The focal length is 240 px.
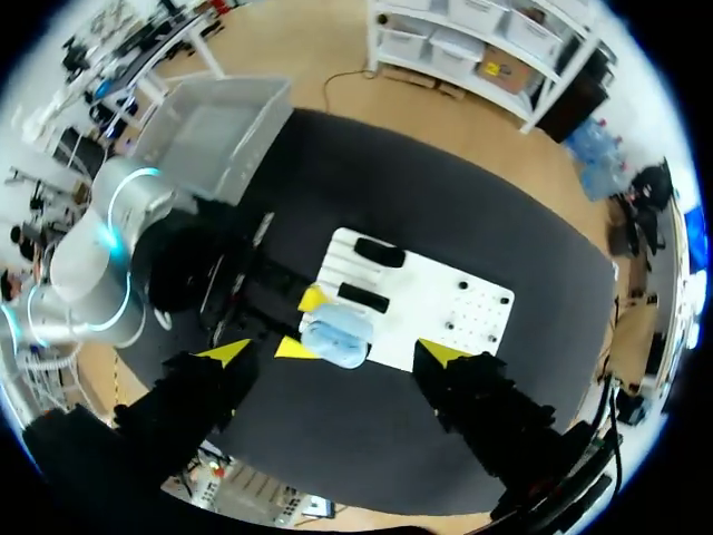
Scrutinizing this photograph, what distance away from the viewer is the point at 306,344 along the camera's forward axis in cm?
16.6

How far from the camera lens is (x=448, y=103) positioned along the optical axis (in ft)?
3.791

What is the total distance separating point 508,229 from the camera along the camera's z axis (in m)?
0.312

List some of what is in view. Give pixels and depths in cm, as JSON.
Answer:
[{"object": "board", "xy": [468, 318], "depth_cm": 29.7}, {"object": "case", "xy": [337, 332], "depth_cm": 16.5}]

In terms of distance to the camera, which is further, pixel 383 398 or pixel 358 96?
pixel 358 96

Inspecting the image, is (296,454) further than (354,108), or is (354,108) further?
(354,108)

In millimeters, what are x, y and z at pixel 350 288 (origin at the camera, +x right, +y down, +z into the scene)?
(10, 35, 296)

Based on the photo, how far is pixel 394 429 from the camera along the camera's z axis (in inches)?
11.27

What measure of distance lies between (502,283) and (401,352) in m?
0.189

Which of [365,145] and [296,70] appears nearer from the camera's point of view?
[365,145]

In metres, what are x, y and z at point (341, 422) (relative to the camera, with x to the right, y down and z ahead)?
(-0.002, 0.248, 0.297)

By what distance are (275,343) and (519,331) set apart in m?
0.358

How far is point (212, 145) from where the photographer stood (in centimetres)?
39.2

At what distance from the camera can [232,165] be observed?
29.1 cm

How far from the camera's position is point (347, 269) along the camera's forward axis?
12.70 inches

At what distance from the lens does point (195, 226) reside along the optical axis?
0.147 metres

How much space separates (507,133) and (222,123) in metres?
1.594

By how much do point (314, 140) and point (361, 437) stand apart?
0.490 meters
